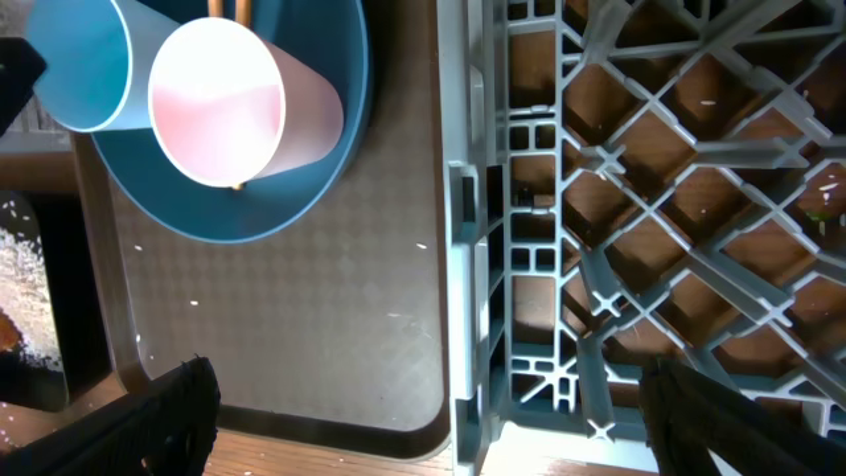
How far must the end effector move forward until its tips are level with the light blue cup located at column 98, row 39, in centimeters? 19.4 cm
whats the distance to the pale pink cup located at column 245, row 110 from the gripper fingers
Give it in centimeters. 21.4 cm
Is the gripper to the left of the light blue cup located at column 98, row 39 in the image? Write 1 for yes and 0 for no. 0
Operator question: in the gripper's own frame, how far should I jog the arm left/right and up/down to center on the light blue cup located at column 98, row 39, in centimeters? 18.4 cm to the left, 7.3 cm up
